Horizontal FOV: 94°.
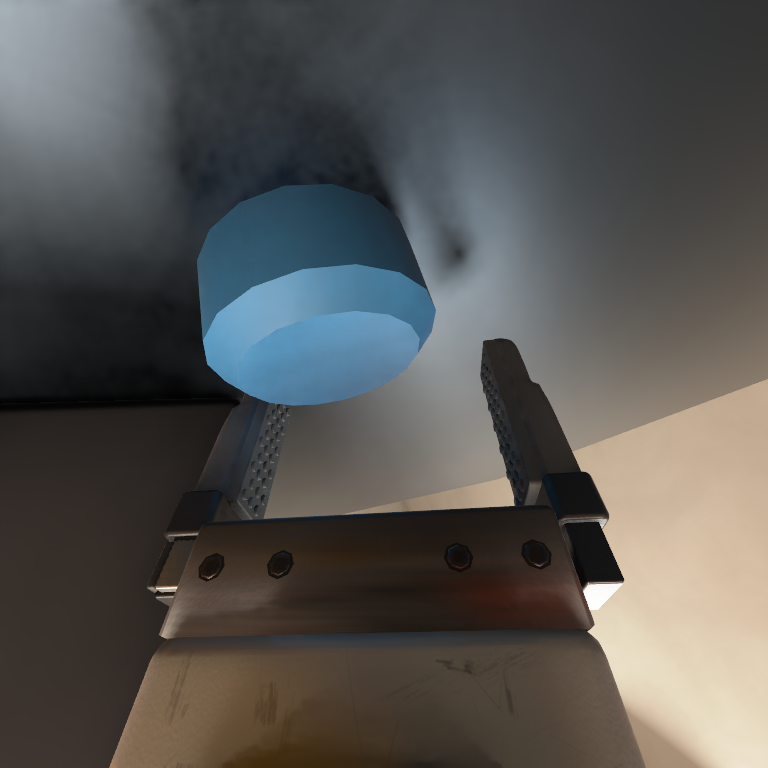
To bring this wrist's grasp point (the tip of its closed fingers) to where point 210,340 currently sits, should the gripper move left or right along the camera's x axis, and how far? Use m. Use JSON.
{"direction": "left", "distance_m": 0.036}

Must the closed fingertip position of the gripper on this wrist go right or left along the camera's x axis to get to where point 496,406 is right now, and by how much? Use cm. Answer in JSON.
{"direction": "right", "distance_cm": 3.3}

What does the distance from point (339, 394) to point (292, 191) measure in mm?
52

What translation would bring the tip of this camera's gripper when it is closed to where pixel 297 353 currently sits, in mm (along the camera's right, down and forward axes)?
(-19, 0, -53)

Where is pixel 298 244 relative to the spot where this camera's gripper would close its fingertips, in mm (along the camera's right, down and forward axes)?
(-16, -19, -64)

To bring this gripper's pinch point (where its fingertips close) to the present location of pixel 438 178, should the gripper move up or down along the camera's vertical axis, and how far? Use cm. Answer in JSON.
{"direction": "up", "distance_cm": 4.0}

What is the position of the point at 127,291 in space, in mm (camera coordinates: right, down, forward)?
(-61, -22, 86)

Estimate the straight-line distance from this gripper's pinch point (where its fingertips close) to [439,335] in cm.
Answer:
3.1

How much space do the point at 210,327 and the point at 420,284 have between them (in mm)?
44

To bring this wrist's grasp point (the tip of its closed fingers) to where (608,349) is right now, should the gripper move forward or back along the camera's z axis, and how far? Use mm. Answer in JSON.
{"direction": "forward", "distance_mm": 90}

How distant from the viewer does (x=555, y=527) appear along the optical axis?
6.3 cm

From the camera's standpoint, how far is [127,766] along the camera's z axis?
1.85 inches

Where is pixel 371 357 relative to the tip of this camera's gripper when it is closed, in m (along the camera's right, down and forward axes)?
(-0.003, 0.000, -0.042)

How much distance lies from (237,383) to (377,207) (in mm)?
51

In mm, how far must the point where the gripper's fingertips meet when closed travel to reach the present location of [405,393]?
69

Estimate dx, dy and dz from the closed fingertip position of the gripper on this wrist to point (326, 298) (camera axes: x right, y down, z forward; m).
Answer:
(-0.011, -0.010, -0.064)

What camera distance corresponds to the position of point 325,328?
0.235 ft

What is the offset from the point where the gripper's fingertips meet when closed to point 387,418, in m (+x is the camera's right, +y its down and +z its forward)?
(0.002, 0.028, 0.099)

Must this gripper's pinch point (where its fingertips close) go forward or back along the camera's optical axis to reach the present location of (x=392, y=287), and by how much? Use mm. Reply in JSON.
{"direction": "back", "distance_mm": 59}

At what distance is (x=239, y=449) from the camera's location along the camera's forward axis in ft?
0.32
